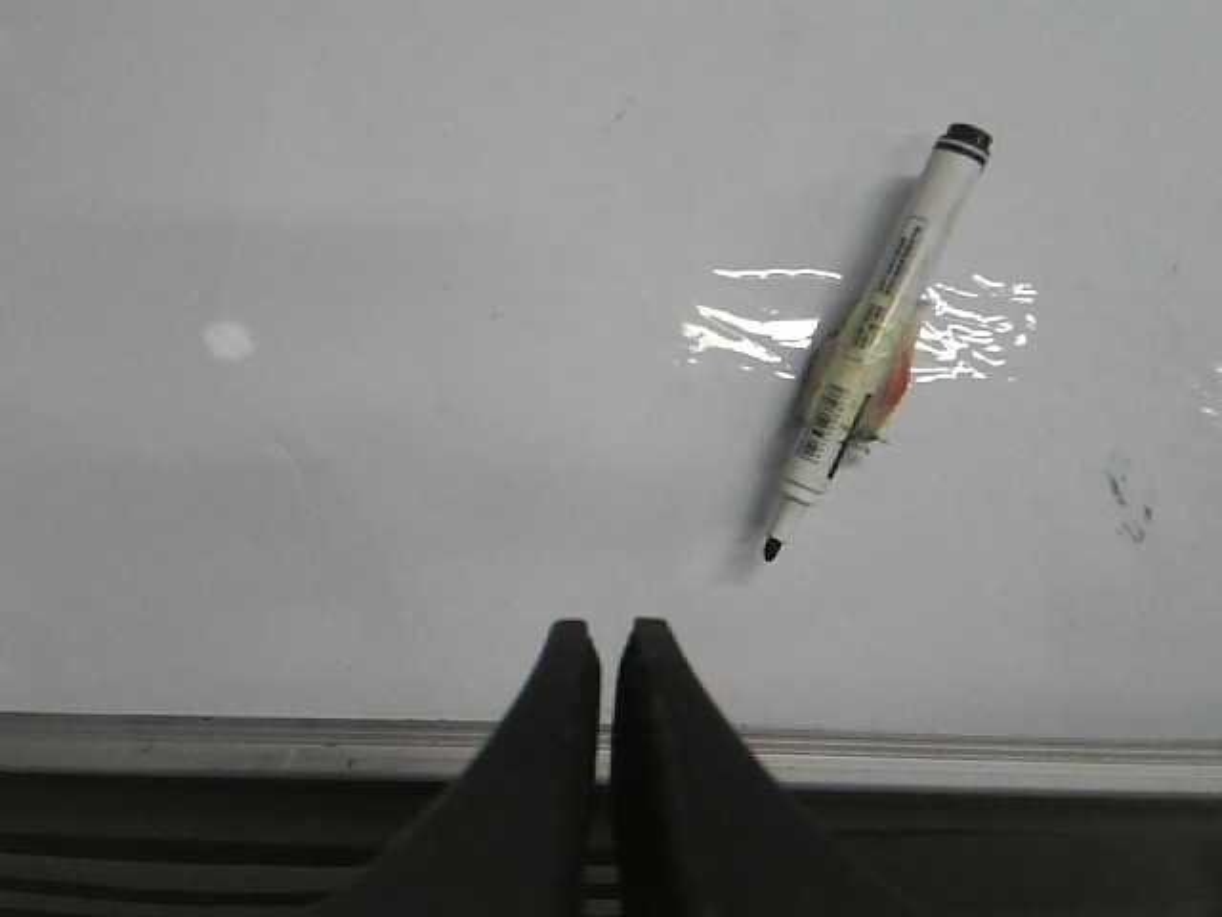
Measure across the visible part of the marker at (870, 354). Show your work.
True span ≈ 12.9 cm
Edge pixels: (768, 536), (990, 142)
Apparent span = √((990 − 768)² + (536 − 142)²) = 452 px
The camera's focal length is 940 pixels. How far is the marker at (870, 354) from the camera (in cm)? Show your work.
Depth = focal length × true span ÷ apparent span = 940 × 12.9 ÷ 452 = 26.8 cm
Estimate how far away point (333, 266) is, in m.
0.29
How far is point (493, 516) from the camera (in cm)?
30.2
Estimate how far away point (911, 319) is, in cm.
27.8
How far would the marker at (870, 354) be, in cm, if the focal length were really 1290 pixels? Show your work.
Depth = focal length × true span ÷ apparent span = 1290 × 12.9 ÷ 452 = 36.8 cm
